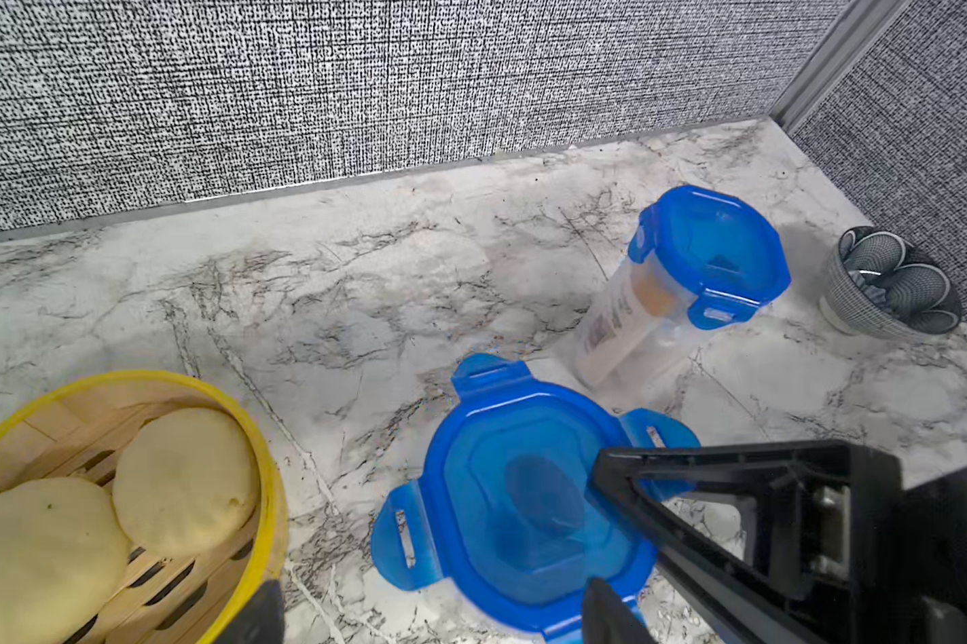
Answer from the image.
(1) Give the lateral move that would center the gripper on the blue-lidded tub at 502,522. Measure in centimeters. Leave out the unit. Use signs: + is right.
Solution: 2.7
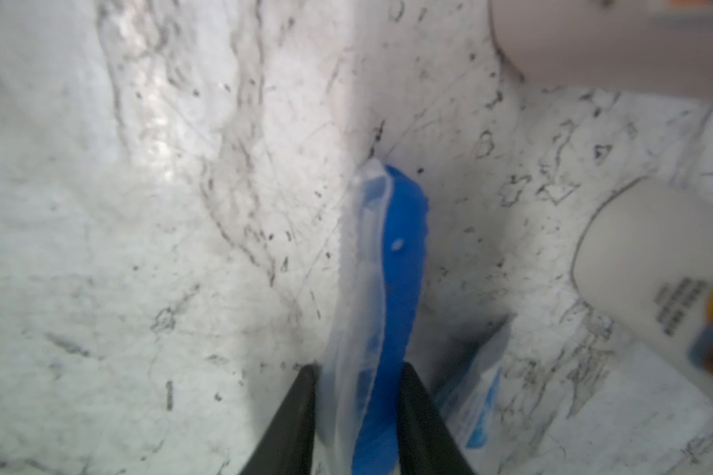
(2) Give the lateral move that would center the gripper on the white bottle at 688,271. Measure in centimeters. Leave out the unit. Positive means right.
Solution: 7.8
